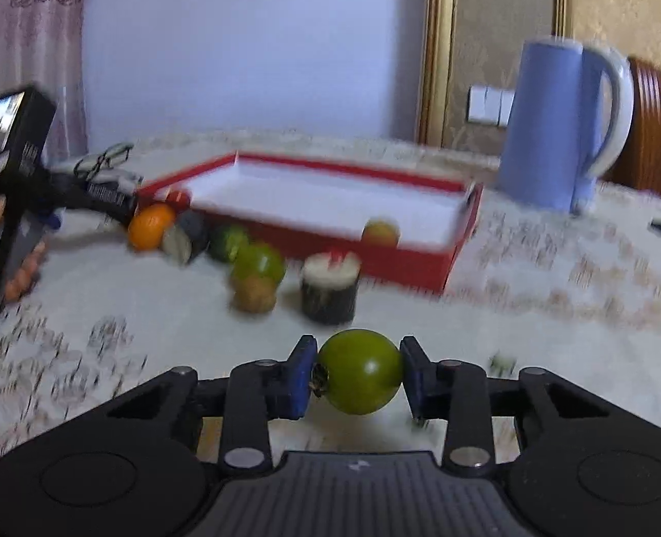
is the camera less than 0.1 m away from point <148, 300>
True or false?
False

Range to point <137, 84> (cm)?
Roughly 109.8 cm.

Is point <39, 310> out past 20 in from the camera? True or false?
False

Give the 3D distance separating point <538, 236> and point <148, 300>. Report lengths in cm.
I get 36.9 cm.

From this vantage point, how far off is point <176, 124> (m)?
I'd say 1.146 m.

